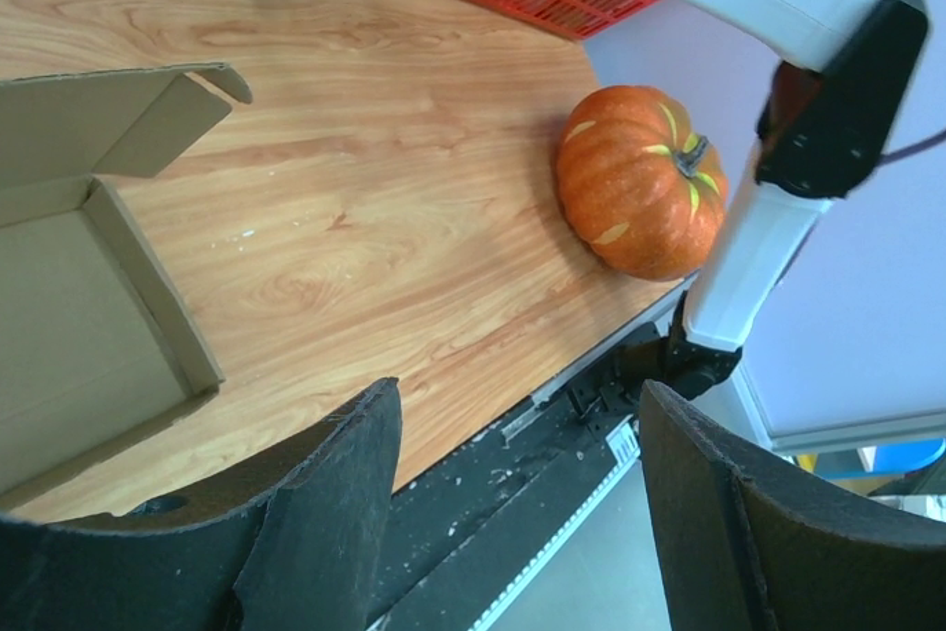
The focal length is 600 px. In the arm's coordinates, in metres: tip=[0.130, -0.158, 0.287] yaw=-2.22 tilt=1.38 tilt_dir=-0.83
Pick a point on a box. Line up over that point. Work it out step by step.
Box: at (73, 363)
Spot straight below the gripper: (179, 489)
Offset right in the picture ≈ -0.067 m
Offset up in the picture ≈ 0.060 m
Picture right, in the arm's axes = (cos(yaw), sin(yaw)) = (cos(-2.22), sin(-2.22)) = (-0.605, -0.797)
Picture up, in the arm's axes = (-sin(yaw), cos(yaw)) = (0.797, -0.605)
Move = offset right × picture right + offset up × picture up = -0.067 × (-0.605, -0.797) + 0.060 × (0.797, -0.605) = (0.088, 0.017) m
Goal = tip + move = (0.130, -0.158) + (0.088, 0.017) = (0.218, -0.141) m
Distance to move = √(0.088² + 0.017²) = 0.090 m
Lined up to begin with (within 0.02 m)? 0.090 ≥ 0.02, so no
